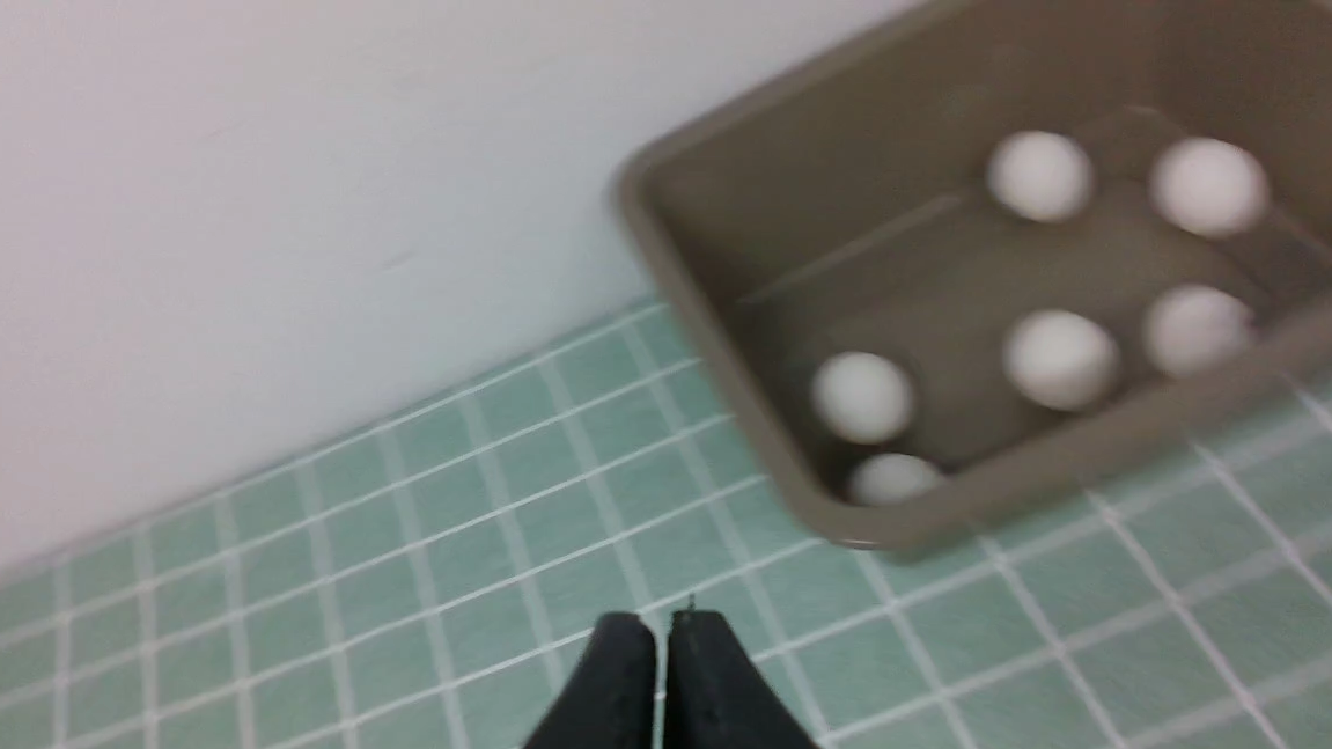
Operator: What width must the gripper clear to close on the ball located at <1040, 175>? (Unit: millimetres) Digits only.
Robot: 48
